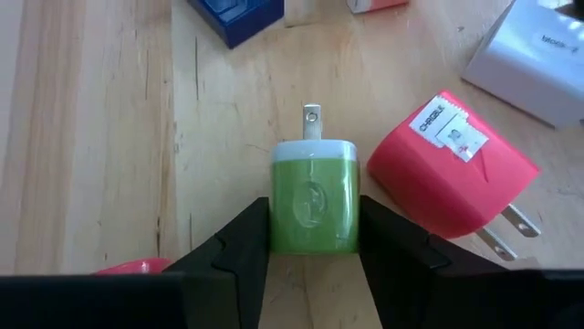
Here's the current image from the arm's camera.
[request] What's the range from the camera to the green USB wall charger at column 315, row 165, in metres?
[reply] ~0.091 metres.
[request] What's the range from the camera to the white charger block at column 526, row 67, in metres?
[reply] ~0.115 metres.
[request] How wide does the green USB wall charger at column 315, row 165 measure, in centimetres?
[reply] ~2.7 centimetres.
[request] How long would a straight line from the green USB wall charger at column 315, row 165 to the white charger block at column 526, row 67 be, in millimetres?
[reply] ~96 millimetres.
